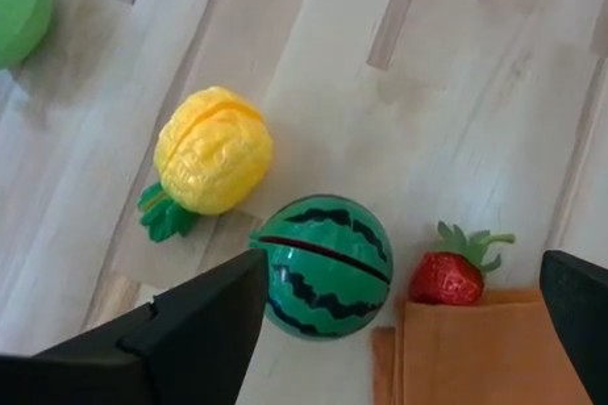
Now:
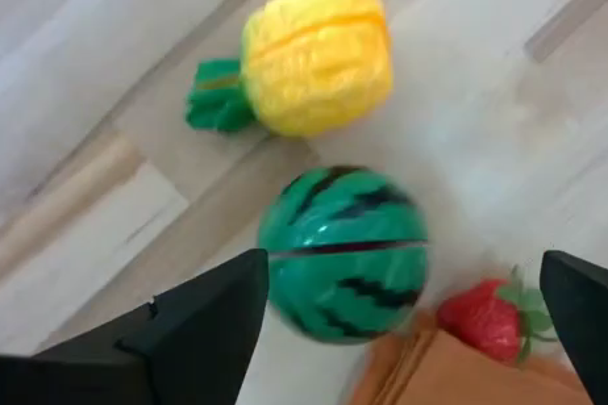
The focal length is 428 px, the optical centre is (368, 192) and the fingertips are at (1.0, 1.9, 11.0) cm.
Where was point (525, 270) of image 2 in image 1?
[464, 223]
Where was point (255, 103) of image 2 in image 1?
[180, 200]
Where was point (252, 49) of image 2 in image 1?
[160, 167]
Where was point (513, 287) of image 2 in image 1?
[455, 240]
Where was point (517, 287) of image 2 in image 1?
[460, 239]
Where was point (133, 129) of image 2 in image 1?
[124, 266]
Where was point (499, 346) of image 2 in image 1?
[456, 291]
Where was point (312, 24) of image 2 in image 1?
[186, 130]
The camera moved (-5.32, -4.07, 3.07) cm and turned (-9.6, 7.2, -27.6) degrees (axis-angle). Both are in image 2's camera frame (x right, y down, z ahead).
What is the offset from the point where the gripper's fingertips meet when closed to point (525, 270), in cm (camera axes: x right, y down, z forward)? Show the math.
Same point in image 1: (464, 223)
Lens distortion: small
Without the rotation = (464, 223) rotated by (9.6, -7.2, 27.6) degrees = (403, 181)
Parallax in x = 403 - 525 = -122 px
Pixels from centre = 403 - 368 = 35 px
Depth = (focal length * move right - pixels from centre * move ahead) / parallax = (428 * (-5.32) - 35 * 3.07) / (-122) = (-2276.96 - 107.45) / (-122) = -2384.41 / (-122) = 19.5 cm
Right of the camera = (x - centre x) * depth / focal length = (525 - 368) * 19.5 / 428 = 7.2 cm
Down from the camera = (y - centre y) * depth / focal length = (270 - 192) * 19.5 / 428 = 3.6 cm
Offset = (right, down, depth) - fingertips = (7.2, 3.6, 19.5) - (1.0, 1.9, 11.0) = (6.2, 1.7, 8.5) cm
If I closed now, would that point be between the fingertips? no
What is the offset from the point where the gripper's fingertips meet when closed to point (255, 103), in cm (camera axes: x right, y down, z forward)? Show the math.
Same point in image 1: (180, 200)
Lens distortion: small
Without the rotation = (180, 200) rotated by (9.6, -7.2, 27.6) degrees = (145, 18)
Parallax in x = 145 - 255 = -110 px
Pixels from centre = 145 - 368 = -223 px
Depth = (focal length * move right - pixels from centre * move ahead) / parallax = (428 * (-5.32) - (-223) * 3.07) / (-110) = (-2276.96 - (-684.61)) / (-110) = -1592.35 / (-110) = 14.5 cm
Right of the camera = (x - centre x) * depth / focal length = (255 - 368) * 14.5 / 428 = -3.8 cm
Down from the camera = (y - centre y) * depth / focal length = (103 - 192) * 14.5 / 428 = -3.0 cm
Offset = (right, down, depth) - fingertips = (-3.8, -3.0, 14.5) - (1.0, 1.9, 11.0) = (-4.8, -4.9, 3.5) cm
If I closed now, would that point be between the fingertips? no
